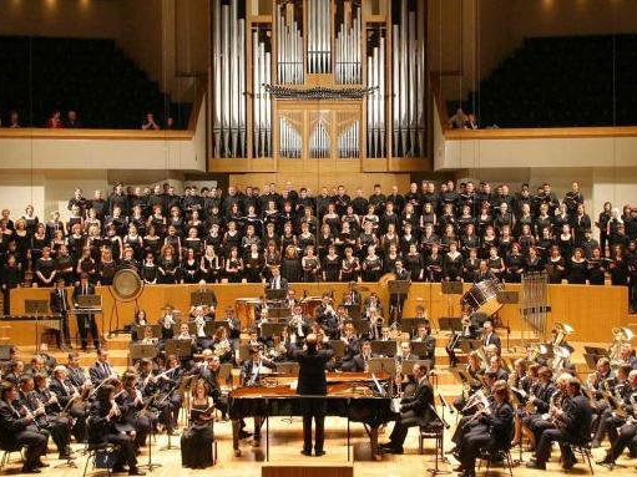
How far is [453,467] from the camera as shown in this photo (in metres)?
12.4

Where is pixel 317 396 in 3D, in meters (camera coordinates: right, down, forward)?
(-0.01, 1.60, 12.28)

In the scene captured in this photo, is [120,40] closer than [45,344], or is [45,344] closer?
[45,344]

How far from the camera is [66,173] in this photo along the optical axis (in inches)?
881

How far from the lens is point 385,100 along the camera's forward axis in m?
22.8

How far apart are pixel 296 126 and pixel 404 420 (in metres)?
10.8

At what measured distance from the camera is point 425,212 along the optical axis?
19.5 meters

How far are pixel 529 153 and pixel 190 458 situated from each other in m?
11.5

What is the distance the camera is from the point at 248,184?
22.9m

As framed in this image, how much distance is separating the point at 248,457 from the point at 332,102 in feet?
35.9

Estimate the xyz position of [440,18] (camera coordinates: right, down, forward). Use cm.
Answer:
(233, -421, 2315)

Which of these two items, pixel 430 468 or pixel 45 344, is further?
pixel 45 344

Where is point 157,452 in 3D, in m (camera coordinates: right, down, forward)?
(-1.75, 2.33, 13.21)

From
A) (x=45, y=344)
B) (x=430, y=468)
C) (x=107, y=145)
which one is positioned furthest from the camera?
(x=107, y=145)

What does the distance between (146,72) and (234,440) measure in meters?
12.5

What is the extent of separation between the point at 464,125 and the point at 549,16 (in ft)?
12.4

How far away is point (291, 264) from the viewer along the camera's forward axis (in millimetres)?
18709

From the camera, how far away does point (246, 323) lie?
18.2 m

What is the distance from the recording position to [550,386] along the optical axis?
12.7 meters

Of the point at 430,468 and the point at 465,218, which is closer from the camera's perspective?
the point at 430,468

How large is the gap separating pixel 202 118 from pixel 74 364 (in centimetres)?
979

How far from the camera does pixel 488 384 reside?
12270 mm

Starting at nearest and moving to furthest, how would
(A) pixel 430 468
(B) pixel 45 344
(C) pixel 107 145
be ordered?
(A) pixel 430 468 < (B) pixel 45 344 < (C) pixel 107 145
